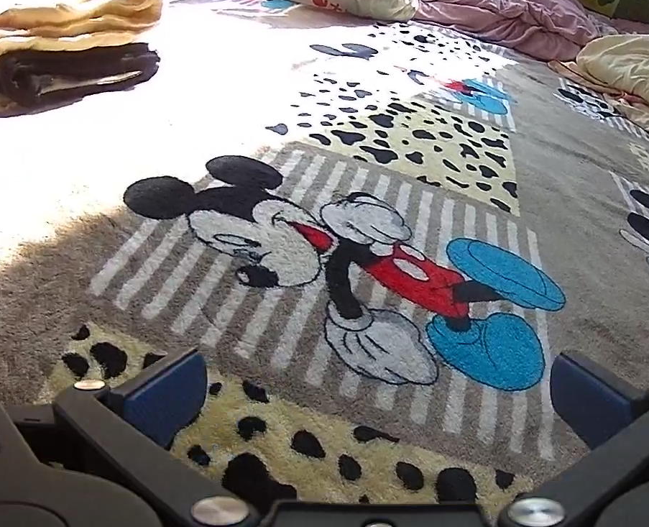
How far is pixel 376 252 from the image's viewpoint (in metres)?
0.45

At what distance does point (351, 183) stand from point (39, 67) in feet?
1.27

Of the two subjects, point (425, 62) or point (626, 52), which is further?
point (626, 52)

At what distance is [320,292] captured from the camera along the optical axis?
0.40m

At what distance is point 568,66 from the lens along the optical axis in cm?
126.0

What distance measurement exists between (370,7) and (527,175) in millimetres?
735

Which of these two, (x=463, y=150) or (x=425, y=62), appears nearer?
(x=463, y=150)

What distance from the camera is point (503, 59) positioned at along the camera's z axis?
3.953 feet

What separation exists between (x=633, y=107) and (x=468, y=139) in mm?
653

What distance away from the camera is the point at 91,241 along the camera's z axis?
0.39 m

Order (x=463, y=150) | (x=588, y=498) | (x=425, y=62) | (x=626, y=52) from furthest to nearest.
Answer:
(x=626, y=52), (x=425, y=62), (x=463, y=150), (x=588, y=498)

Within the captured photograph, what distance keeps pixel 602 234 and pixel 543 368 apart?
0.28 metres

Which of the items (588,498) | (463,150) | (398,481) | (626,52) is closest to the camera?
(588,498)

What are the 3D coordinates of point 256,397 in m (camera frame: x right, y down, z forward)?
(-0.042, 0.081, 0.315)

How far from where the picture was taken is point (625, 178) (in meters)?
0.75

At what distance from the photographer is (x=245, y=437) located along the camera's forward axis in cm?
29.3

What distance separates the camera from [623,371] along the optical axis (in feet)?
1.28

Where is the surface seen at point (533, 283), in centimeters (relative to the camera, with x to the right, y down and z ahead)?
(19.2, 2.0, 46.7)

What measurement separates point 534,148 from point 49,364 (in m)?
0.70

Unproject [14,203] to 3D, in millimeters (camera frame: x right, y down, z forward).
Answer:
(-265, -47, 399)

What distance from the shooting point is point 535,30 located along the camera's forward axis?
4.400 feet

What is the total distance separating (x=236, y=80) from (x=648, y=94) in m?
0.96

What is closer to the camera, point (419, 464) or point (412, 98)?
point (419, 464)
